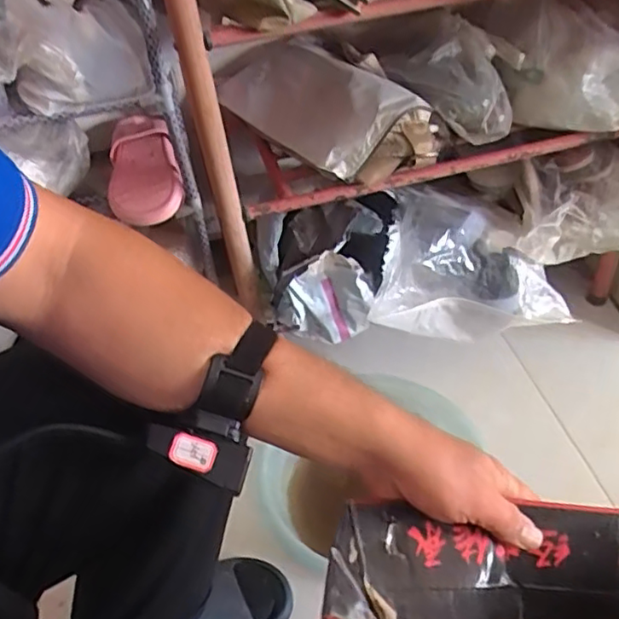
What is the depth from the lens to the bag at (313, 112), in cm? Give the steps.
Edges: (242, 68), (433, 156)
Actual size across the view ~ 30.1 cm
Size in the image = sqrt((433 - 242)**2 + (156 - 68)**2) = 210 px
Focal length ~ 610 px
Depth = focal length * actual size / size in the image = 610 * 30.1 / 210 = 87.4 cm
